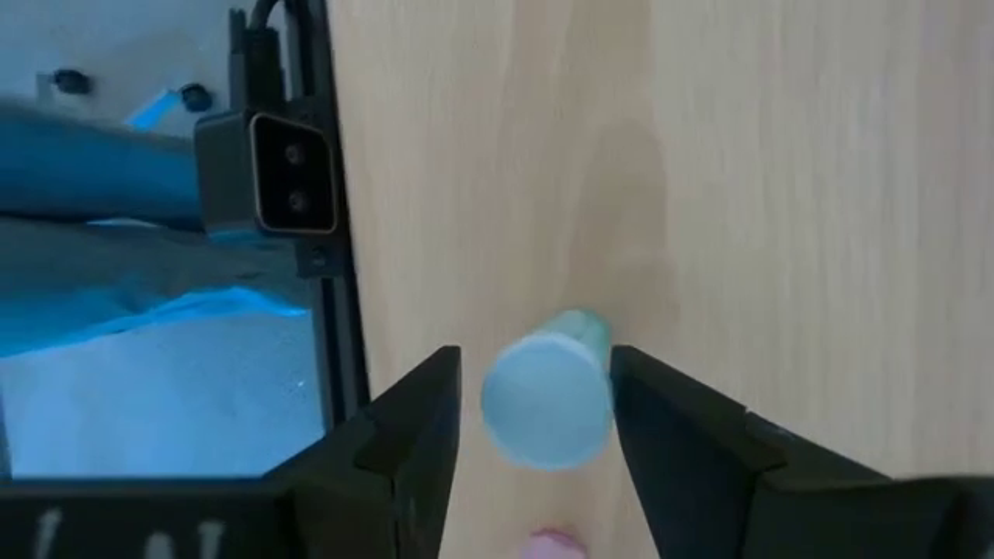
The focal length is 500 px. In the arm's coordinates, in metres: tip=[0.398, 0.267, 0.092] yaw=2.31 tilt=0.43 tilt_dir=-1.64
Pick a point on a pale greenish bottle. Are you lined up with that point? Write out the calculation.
Pale greenish bottle: at (544, 402)
Going straight down, the gripper lands at: (543, 361)
Gap right in the image ≈ 0.005 m
Gap up in the image ≈ -0.003 m
Image right, in the arm's axes = (cos(yaw), sin(yaw)) = (cos(2.31), sin(2.31)) = (-0.674, 0.739)
Image up, in the arm's axes = (-sin(yaw), cos(yaw)) = (-0.739, -0.674)
Move = gap right * image right + gap up * image up = 0.005 * (-0.674, 0.739) + (-0.003) * (-0.739, -0.674) = (-0.001, 0.006) m
Target = tip + move = (0.398, 0.267) + (-0.001, 0.006) = (0.397, 0.273) m
Distance to move = sqrt((-0.001)^2 + 0.006^2) = 0.006 m
Lined up (within 0.02 m)? 0.006 < 0.02, so yes
